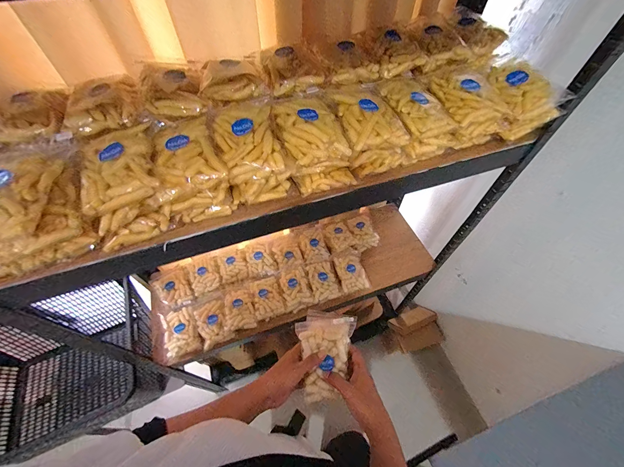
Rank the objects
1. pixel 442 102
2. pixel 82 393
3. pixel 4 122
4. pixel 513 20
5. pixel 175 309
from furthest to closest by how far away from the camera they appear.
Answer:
pixel 82 393
pixel 175 309
pixel 513 20
pixel 442 102
pixel 4 122

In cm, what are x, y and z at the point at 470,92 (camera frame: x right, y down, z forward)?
(24.3, -21.5, 41.9)

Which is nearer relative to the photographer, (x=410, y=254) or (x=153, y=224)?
(x=153, y=224)

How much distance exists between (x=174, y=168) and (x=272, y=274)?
568 millimetres

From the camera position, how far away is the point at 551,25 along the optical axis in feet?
1.789

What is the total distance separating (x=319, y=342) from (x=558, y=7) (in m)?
0.782

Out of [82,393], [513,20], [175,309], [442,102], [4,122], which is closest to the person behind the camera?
[4,122]

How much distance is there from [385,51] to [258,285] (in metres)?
0.651

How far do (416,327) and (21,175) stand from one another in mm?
1373

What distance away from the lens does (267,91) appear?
386 millimetres

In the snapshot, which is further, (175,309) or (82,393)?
(82,393)

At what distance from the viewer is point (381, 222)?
102.0cm

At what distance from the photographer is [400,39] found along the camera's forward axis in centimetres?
44.3

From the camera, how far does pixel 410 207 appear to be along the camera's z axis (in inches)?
41.49

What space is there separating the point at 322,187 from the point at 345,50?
0.227 metres

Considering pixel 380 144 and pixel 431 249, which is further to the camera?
pixel 431 249

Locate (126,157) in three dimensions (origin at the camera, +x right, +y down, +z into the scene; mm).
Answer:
(-206, -85, 306)

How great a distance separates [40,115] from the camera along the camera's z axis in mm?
326

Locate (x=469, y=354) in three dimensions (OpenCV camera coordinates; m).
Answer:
(0.657, 0.503, 1.143)

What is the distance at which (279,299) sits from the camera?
0.796 metres

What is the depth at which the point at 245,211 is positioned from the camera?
379 mm

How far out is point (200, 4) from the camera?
430mm

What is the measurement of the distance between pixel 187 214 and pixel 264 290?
47.8 centimetres
